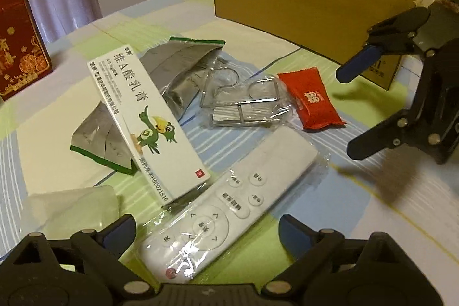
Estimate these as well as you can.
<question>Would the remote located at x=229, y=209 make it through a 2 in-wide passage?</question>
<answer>Yes</answer>
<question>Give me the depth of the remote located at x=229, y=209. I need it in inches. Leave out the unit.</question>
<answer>5.9</answer>
